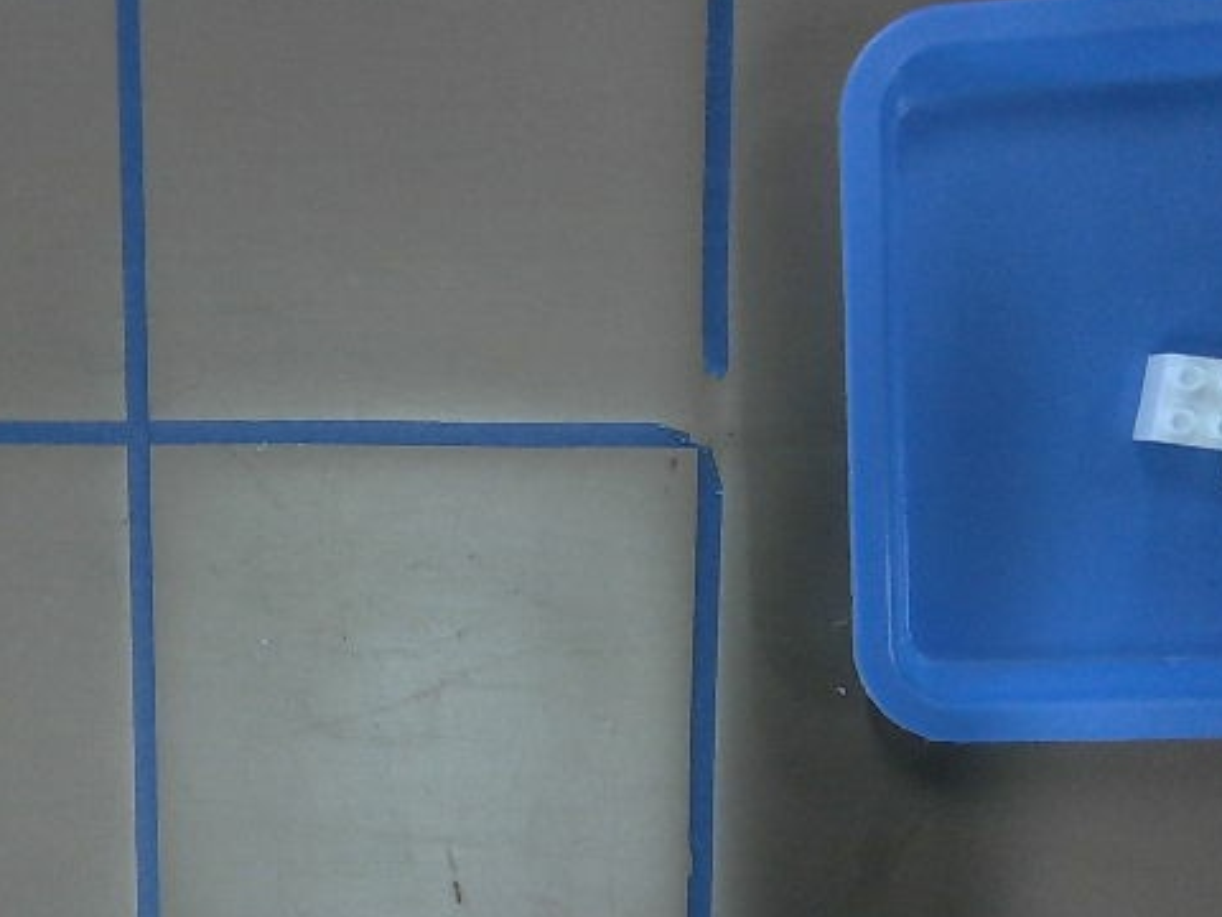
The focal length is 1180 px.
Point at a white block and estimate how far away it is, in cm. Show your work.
Location: (1197, 396)
Edge pixels: (1190, 444), (1201, 358)
Span in pixels = sqrt((1201 - 1190)^2 + (444 - 358)^2) = 87 px
Real span: about 3.1 cm
Depth = focal length * real span / span in pixels = 1180 * 3.1 / 87 = 42.0 cm
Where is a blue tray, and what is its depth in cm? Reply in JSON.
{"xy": [1090, 179], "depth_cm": 44.2}
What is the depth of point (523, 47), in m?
0.466
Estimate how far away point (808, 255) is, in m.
0.459
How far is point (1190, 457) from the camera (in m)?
0.448
